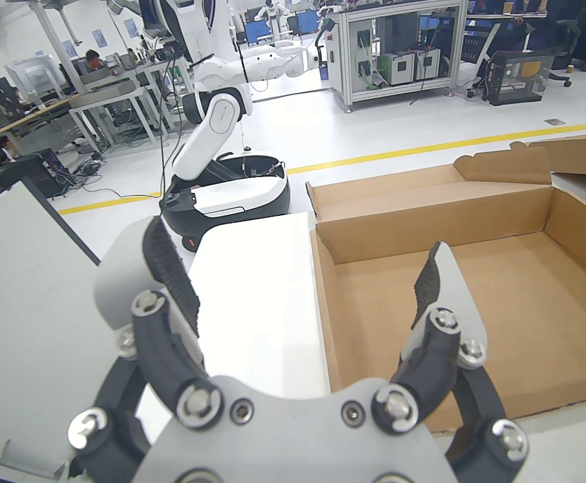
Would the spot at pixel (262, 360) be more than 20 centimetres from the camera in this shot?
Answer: yes
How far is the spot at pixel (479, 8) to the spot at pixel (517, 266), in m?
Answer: about 3.358 metres
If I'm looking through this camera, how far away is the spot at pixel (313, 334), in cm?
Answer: about 31.0 centimetres
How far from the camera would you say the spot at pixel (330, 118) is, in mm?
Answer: about 2705 millimetres
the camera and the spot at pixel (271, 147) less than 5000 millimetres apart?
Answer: yes
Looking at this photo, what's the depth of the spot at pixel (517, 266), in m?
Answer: about 0.305 metres
